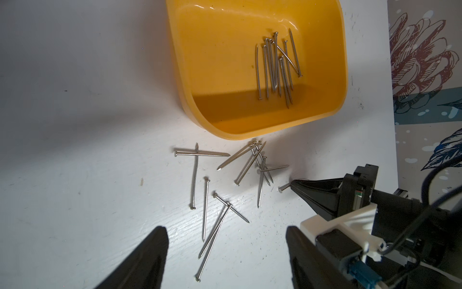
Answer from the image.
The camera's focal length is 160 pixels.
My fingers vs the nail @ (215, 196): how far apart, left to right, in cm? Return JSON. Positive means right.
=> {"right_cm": -1.6}
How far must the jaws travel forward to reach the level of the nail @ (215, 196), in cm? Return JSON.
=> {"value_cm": 9.5}
